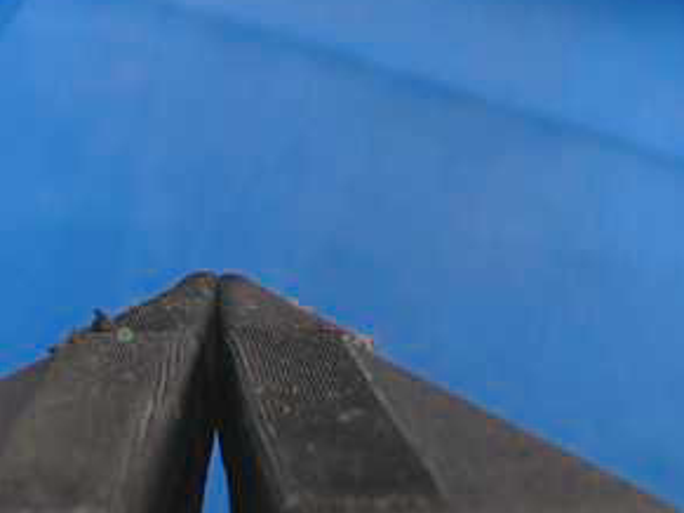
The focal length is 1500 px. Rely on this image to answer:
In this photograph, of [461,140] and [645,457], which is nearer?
[645,457]

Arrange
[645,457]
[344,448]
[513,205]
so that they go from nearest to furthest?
[344,448]
[645,457]
[513,205]

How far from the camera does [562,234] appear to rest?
0.283m

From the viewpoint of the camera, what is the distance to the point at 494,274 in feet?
0.903

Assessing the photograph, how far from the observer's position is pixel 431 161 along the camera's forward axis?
11.40 inches

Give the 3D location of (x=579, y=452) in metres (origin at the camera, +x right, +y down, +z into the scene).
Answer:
(0.039, 0.033, 0.255)

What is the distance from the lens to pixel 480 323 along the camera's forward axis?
10.56 inches

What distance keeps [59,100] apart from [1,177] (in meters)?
0.022

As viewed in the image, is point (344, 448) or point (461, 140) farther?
point (461, 140)

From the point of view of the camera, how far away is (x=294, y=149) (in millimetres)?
287

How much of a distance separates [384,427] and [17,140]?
0.199m

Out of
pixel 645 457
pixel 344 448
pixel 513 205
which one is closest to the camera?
pixel 344 448

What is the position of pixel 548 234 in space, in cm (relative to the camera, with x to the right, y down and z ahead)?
(3.8, -0.4, 28.2)

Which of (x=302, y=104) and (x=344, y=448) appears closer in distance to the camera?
(x=344, y=448)

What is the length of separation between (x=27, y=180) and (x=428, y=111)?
8.0 cm

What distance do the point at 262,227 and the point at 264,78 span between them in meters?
0.037

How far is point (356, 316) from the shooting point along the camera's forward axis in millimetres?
266

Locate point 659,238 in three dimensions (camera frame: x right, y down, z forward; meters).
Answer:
(0.059, -0.003, 0.284)

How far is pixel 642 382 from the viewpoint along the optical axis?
26.5 centimetres

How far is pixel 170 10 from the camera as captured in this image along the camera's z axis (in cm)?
30.6

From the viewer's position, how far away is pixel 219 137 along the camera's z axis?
11.31 inches
